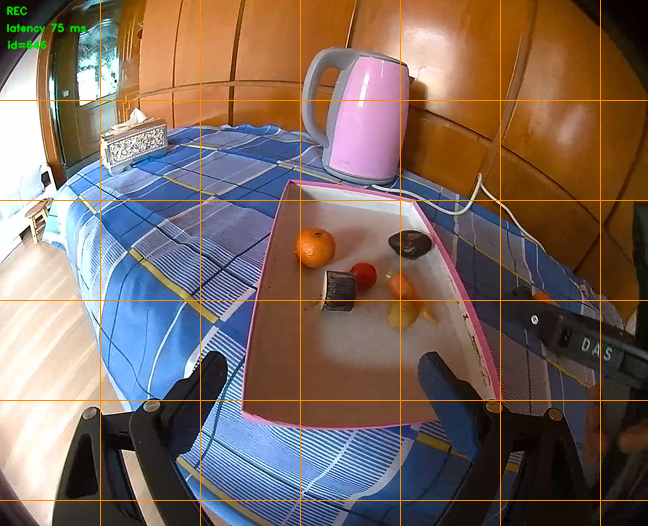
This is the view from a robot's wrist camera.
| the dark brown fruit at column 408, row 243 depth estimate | 264 mm |
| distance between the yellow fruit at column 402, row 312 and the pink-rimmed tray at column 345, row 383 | 75 mm |
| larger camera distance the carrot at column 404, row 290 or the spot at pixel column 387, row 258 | The spot at pixel column 387, row 258 |
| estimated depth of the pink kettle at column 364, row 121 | 339 mm |
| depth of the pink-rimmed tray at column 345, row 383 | 169 mm |
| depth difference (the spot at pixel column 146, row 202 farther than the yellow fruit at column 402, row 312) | 107 mm |
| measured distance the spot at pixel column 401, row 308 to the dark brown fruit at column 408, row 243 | 98 mm |
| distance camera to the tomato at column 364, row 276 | 222 mm |
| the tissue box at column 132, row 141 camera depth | 374 mm |
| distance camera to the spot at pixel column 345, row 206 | 341 mm |
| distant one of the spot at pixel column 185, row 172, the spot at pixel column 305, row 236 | The spot at pixel column 185, row 172 |
